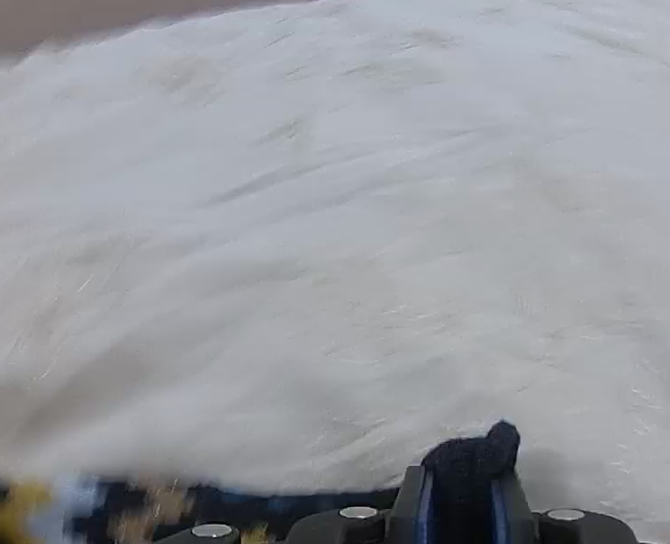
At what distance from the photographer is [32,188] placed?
0.304 meters

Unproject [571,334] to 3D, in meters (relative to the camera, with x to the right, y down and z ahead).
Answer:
(0.073, 0.019, 0.198)

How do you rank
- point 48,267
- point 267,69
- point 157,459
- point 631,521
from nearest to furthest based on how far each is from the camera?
1. point 631,521
2. point 157,459
3. point 48,267
4. point 267,69

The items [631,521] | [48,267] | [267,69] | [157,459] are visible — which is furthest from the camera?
[267,69]

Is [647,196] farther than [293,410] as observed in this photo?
Yes

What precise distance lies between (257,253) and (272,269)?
0.012 m

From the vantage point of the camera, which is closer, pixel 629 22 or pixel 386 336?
pixel 386 336

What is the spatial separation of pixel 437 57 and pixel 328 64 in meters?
0.065

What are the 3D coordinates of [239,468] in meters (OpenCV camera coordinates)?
(-0.027, 0.052, 0.173)

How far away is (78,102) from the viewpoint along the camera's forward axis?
38.1 cm

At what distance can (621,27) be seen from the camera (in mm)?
430

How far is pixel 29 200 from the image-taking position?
11.56 inches

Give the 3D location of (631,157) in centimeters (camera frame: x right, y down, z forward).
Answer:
(13.3, -5.5, 28.0)

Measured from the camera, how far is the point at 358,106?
33.7cm

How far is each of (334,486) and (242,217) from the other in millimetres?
130

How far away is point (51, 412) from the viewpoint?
0.632 feet

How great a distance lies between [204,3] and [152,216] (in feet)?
2.878

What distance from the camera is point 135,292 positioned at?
0.233 meters

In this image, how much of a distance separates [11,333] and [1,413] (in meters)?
0.039

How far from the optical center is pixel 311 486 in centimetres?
16.6

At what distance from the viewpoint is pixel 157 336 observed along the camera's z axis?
0.215m

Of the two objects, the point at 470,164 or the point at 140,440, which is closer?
the point at 140,440

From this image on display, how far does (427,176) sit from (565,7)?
0.284m
